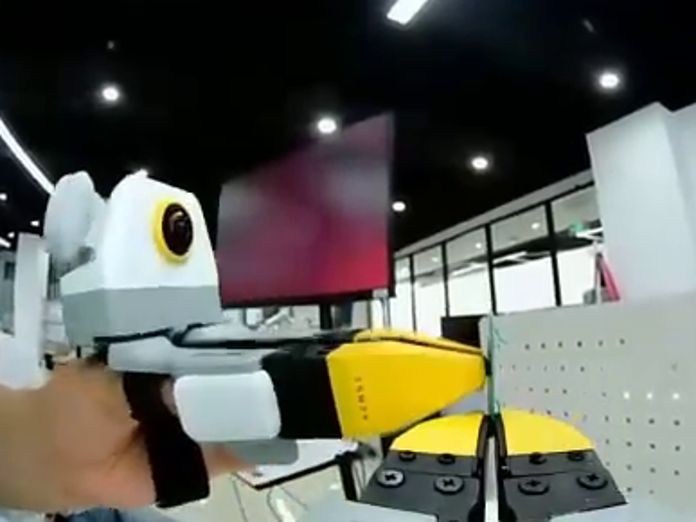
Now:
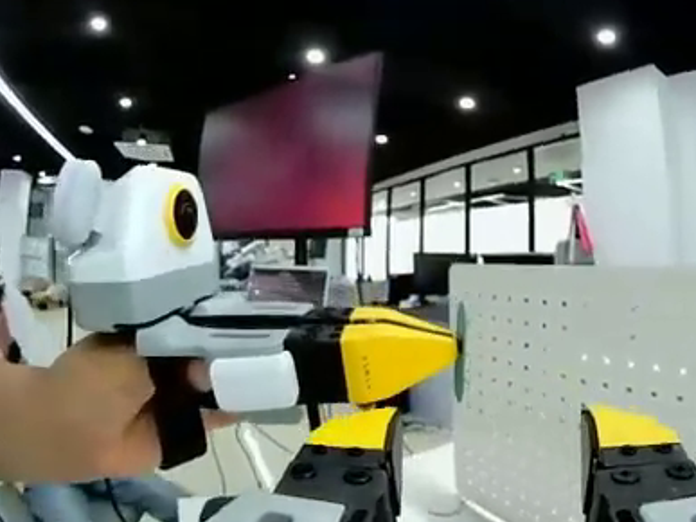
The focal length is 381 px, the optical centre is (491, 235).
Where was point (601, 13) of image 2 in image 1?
[601, 57]
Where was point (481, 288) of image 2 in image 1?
[507, 338]
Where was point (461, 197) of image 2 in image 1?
[483, 258]
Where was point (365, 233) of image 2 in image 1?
[390, 294]
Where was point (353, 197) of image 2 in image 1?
[374, 258]
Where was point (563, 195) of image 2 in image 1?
[585, 245]
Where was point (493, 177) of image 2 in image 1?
[513, 235]
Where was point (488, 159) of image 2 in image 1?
[506, 217]
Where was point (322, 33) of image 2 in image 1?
[328, 96]
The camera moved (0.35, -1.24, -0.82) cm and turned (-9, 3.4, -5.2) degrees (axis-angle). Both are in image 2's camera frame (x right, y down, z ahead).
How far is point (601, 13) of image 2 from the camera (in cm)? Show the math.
In image 1: (601, 57)
Lens distortion: too large to triangulate
Estimated depth ≈ 258.7 cm
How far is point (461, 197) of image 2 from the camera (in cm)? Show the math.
In image 1: (483, 258)
Lens distortion: small
Corrected for the turn = (483, 258) rotated by (9, -3.4, 5.2) degrees = (461, 196)
Shift in y = 196 - 197 = -1 px, too small to triangulate
Estimated depth ≈ 509.8 cm
